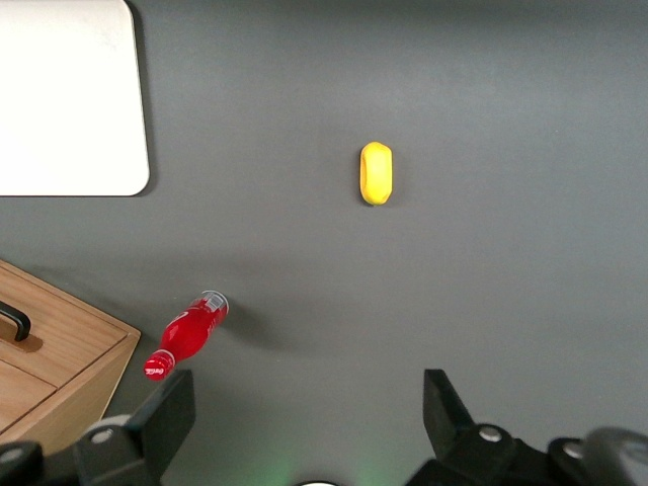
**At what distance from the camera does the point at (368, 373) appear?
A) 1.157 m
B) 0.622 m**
B) 0.622 m

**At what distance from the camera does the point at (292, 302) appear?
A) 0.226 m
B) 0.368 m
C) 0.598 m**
C) 0.598 m

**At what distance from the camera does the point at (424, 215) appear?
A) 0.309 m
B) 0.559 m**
B) 0.559 m

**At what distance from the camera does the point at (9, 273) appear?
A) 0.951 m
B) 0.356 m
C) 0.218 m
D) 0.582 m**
D) 0.582 m

